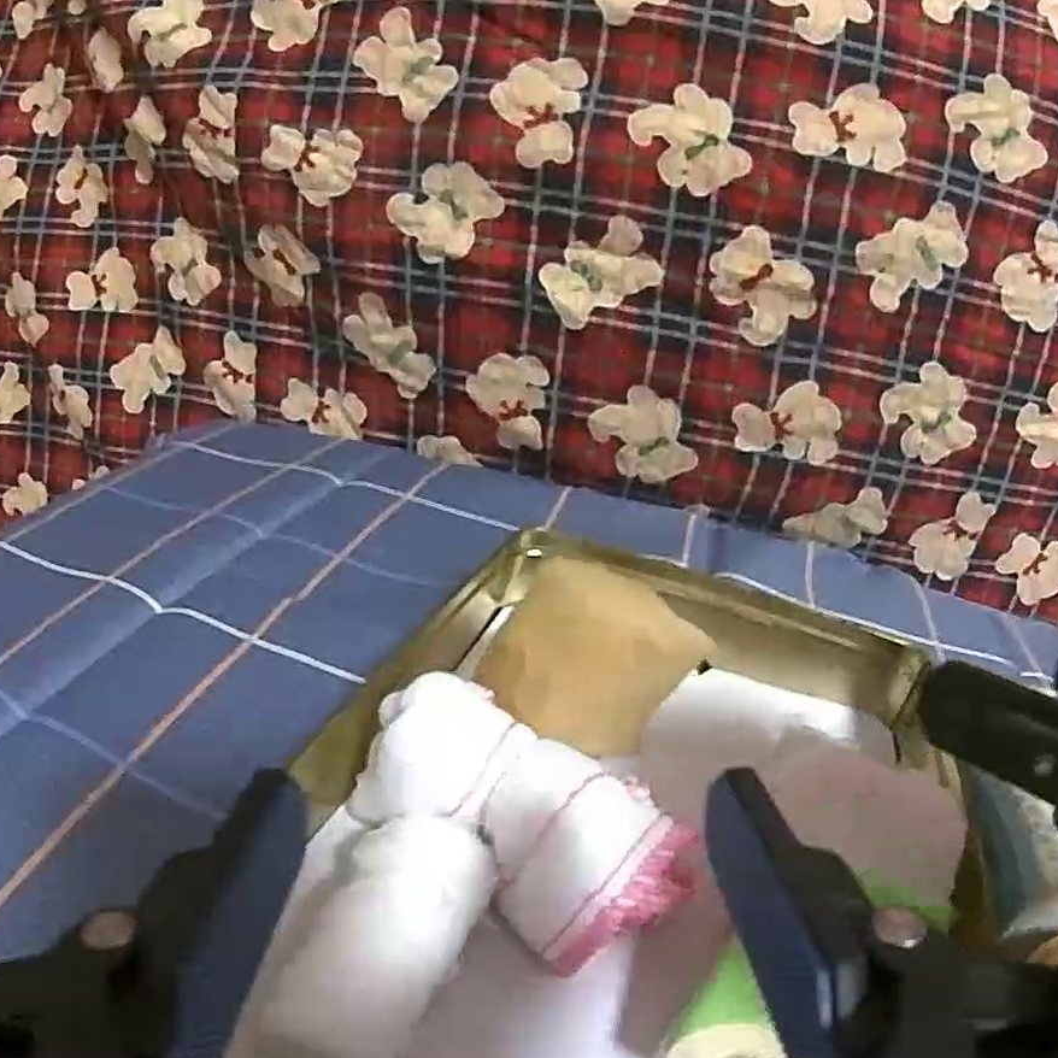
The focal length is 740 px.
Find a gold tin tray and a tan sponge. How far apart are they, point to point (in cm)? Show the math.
Gold tin tray: pixel (360, 727), depth ~ 20.9 cm
Tan sponge: pixel (586, 668), depth ~ 22.1 cm
Difference in the image plane ~ 6.8 cm
Depth difference = 22.1 - 20.9 = 1.2 cm
Straight-line distance = sqrt(difference in the image plane**2 + depth difference**2) = sqrt(6.8**2 + 1.2**2) = 6.9 cm
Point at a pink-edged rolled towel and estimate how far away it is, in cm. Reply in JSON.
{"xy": [586, 860], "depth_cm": 17.6}
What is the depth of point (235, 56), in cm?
39.9
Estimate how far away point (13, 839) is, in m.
0.191
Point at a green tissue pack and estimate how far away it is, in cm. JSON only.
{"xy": [736, 1053], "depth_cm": 14.1}
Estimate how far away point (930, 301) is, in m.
0.391
